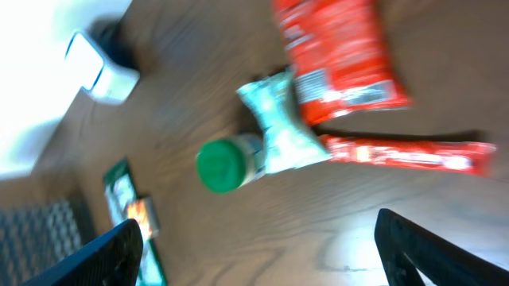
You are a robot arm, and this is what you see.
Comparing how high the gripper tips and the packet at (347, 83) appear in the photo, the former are lower.
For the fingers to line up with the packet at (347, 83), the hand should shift 9.5 centimeters to the right.
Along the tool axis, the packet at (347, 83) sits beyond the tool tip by 19.2 centimeters.
